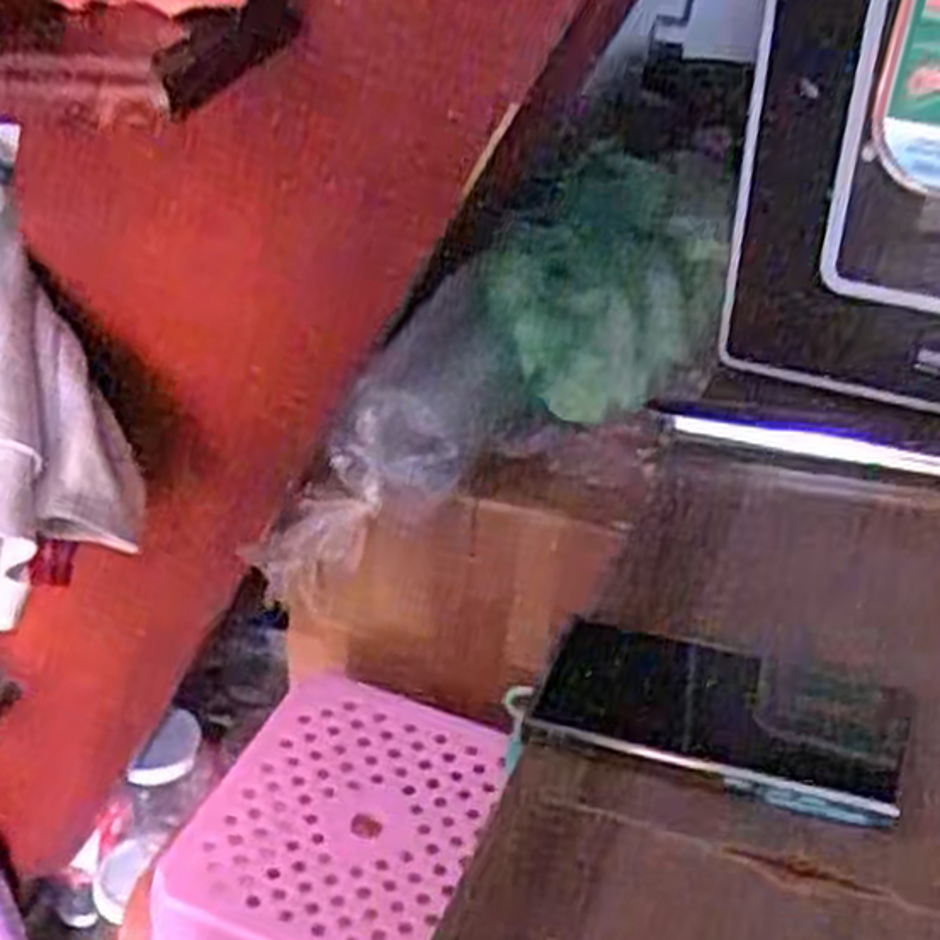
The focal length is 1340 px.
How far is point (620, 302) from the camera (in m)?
0.867
